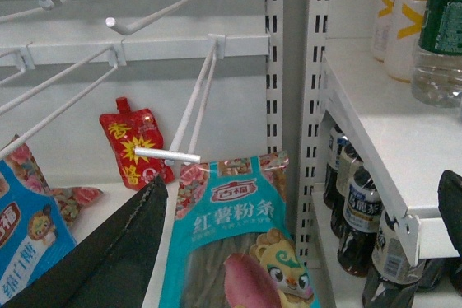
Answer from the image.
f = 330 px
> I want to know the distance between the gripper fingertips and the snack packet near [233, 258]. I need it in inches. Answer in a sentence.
From the end effector fingertips to the snack packet near [233, 258] it is 14.2 in.
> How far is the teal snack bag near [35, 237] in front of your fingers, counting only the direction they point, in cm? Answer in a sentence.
Counting only the direction the gripper points, the teal snack bag near [35, 237] is ahead of the jaw tips by 16.8 cm.
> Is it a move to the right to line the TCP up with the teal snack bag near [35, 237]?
No.
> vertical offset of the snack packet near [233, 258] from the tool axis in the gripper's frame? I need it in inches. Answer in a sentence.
The up/down offset of the snack packet near [233, 258] from the tool axis, in the gripper's frame, is 11.7 in down.
